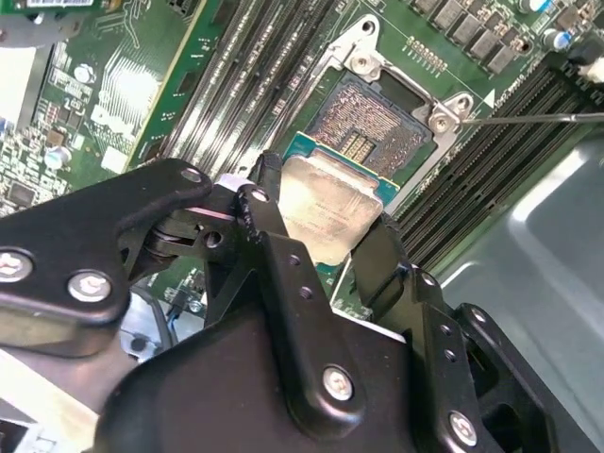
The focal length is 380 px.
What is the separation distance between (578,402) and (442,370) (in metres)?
0.10

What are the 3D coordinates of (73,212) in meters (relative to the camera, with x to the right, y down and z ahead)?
(-0.044, -0.002, 0.072)

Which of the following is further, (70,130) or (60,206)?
(70,130)

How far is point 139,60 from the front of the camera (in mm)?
160

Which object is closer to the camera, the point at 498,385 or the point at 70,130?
the point at 498,385

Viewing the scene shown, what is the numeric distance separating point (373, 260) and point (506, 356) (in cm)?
5.4

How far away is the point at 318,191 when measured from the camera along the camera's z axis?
0.455 ft

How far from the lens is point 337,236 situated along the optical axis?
15.0 cm

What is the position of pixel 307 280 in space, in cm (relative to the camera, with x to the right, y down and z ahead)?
(0.2, 1.2, 8.2)

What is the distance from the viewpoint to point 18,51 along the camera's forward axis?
5.95 inches

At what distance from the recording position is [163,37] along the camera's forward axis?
156mm

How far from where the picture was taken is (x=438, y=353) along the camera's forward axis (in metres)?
0.08

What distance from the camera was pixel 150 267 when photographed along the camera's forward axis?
0.09 meters

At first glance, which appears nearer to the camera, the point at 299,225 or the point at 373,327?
the point at 373,327

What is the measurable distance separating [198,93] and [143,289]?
118mm

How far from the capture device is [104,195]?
0.08 metres

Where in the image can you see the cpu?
[326, 215]

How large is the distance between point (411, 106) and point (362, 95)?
0.078 feet
